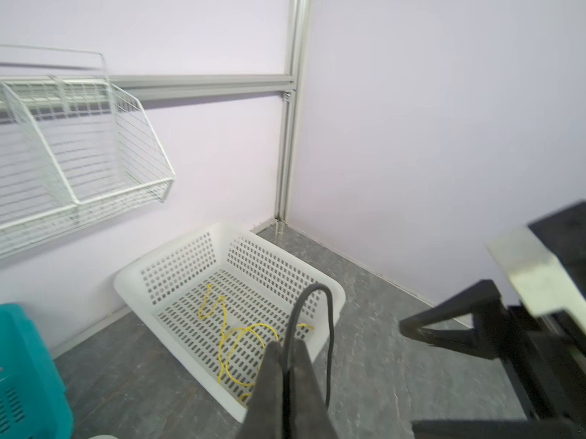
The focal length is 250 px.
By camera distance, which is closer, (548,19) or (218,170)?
(548,19)

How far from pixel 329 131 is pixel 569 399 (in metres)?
0.608

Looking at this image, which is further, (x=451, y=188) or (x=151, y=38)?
(x=451, y=188)

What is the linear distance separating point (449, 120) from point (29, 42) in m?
0.666

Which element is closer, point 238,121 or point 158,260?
point 158,260

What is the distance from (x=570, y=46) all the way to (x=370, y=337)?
54.6 cm

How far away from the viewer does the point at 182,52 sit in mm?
421

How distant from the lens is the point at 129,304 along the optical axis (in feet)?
1.234

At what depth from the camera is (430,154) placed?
1.786 feet

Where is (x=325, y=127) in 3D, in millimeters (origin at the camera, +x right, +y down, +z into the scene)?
(84, -230, 663)

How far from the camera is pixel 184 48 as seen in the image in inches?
16.56

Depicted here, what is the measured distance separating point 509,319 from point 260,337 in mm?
379

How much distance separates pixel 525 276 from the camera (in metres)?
0.121

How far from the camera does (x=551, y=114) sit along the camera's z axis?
0.425 m

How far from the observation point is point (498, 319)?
0.635ft

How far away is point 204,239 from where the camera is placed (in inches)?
22.01

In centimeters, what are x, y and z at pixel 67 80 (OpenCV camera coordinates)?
(-27.8, -16.0, 28.7)
